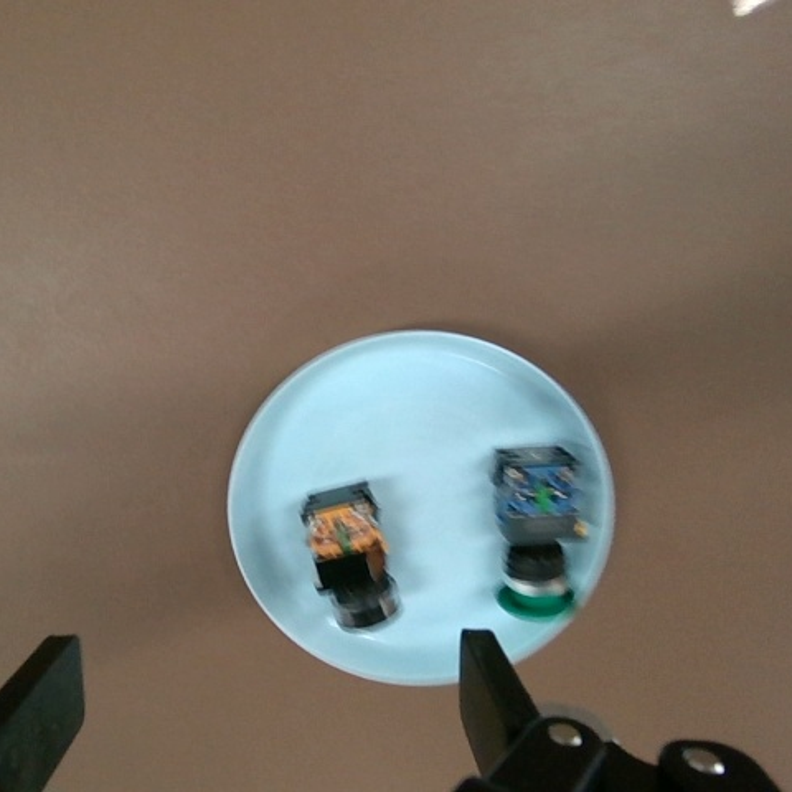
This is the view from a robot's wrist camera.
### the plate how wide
18.5 cm

